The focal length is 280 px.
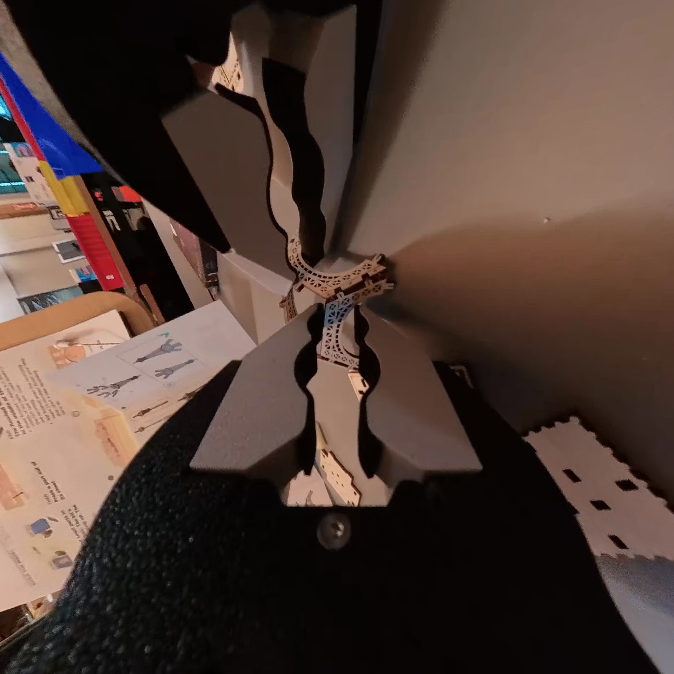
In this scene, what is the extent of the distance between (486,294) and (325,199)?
0.238ft

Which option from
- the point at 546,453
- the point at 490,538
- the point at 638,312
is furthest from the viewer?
the point at 546,453

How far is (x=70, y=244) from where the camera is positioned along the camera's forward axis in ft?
8.85

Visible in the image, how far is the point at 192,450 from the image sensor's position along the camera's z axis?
0.221ft

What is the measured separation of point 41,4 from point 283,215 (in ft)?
0.47

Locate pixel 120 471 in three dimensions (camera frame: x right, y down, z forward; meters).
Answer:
(-0.259, 0.161, 0.338)

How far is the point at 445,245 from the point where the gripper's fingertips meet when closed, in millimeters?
66

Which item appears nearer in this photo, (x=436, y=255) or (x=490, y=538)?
(x=490, y=538)

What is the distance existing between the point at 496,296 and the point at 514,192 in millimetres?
32

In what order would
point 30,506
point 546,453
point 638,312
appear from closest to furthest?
point 638,312
point 546,453
point 30,506

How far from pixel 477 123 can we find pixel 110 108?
0.09 m

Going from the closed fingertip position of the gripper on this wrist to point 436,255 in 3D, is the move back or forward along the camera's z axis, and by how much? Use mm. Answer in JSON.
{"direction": "back", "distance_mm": 44}

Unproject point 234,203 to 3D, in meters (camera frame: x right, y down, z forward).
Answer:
(-0.030, -0.039, 0.082)

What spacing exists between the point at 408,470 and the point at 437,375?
35 millimetres

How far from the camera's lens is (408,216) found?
11.1 cm

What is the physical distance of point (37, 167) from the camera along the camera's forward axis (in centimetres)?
167.3

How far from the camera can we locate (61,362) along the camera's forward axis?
31.5 centimetres

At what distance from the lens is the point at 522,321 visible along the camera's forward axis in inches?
3.68

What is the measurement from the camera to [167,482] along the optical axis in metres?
0.06

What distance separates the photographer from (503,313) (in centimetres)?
9.7

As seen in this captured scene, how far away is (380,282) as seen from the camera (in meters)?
0.13

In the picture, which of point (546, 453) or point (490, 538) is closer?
point (490, 538)

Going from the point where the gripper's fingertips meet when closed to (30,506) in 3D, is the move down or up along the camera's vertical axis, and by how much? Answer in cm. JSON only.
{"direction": "down", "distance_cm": 21.1}

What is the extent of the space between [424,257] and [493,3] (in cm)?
6.7

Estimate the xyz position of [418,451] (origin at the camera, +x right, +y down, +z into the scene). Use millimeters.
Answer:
(20, 27, 68)

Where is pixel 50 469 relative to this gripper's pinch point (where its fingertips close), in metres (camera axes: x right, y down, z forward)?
(-0.331, 0.167, 0.174)

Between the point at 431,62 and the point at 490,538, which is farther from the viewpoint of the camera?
the point at 431,62
